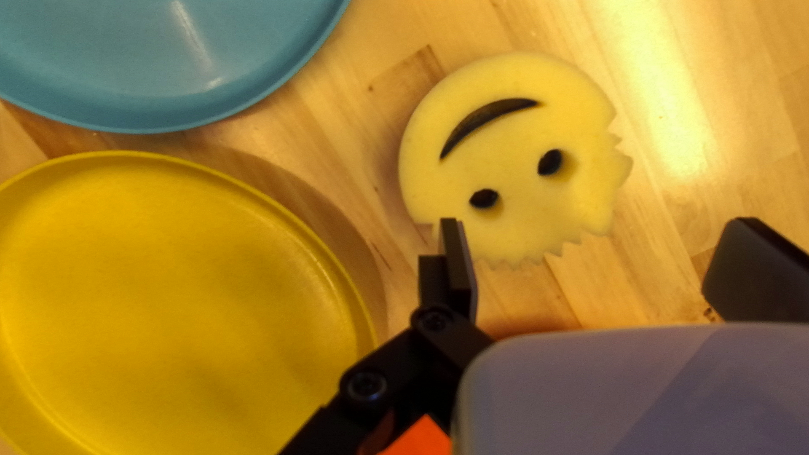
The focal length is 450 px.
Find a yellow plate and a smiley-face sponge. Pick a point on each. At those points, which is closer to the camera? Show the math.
Yellow plate: at (178, 303), depth ~ 27.1 cm
Smiley-face sponge: at (523, 151), depth ~ 20.3 cm
Depths: 20.3 < 27.1
Closer to the camera: smiley-face sponge
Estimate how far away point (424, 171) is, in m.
0.207
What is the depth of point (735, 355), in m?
0.073
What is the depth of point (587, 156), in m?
0.203
